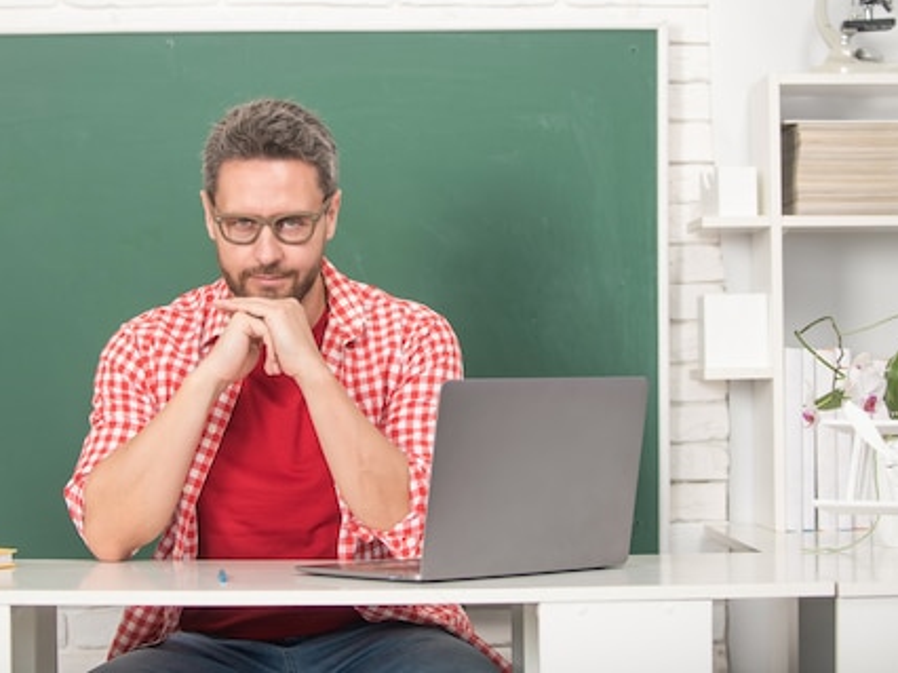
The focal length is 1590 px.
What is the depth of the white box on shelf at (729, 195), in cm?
297.3
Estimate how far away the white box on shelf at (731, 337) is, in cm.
297.7
